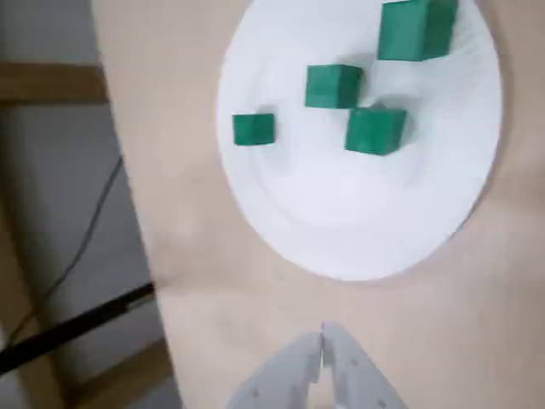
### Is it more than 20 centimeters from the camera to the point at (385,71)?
no

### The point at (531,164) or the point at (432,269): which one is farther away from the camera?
the point at (432,269)

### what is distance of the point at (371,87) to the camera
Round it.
15 centimeters

